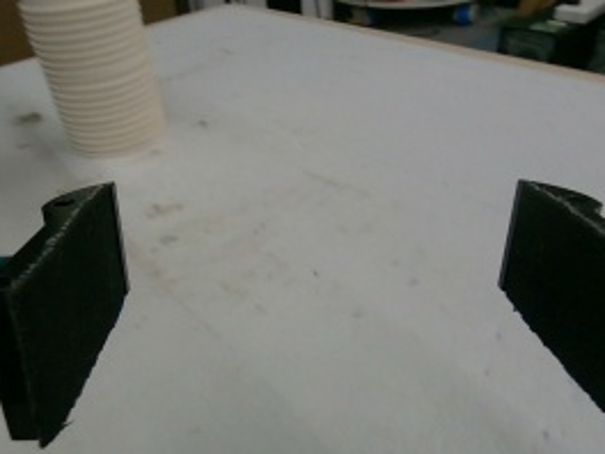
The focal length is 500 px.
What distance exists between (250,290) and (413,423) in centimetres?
9.2

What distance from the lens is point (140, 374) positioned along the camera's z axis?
0.19 metres

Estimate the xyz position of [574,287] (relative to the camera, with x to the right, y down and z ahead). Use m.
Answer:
(0.046, 0.010, 0.087)

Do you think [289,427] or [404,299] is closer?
[289,427]

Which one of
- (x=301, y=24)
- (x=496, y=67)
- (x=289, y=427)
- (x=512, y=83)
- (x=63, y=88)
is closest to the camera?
(x=289, y=427)

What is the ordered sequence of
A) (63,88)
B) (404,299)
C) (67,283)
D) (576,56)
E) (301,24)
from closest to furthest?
(67,283) → (404,299) → (63,88) → (301,24) → (576,56)

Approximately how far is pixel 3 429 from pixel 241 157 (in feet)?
0.69

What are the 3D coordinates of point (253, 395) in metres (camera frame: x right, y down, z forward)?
(-0.018, 0.062, 0.182)

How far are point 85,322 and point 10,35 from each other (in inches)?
86.85

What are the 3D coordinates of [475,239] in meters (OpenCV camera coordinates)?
(0.084, 0.006, 0.248)

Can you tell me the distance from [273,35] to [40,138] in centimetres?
28.5

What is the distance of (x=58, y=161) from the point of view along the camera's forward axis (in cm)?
34.1

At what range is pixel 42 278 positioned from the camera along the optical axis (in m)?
0.07

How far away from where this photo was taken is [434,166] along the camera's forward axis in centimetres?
30.8

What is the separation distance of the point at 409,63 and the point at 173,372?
0.36 metres

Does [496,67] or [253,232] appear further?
[496,67]

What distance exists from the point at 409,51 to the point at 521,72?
0.349ft

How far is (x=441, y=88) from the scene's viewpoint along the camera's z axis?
0.40 meters

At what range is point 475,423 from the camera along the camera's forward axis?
0.17 m

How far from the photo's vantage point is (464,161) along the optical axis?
0.31 m

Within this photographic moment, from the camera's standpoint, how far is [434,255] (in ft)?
0.79

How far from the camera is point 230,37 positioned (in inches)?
21.80

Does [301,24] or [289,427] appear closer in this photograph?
[289,427]
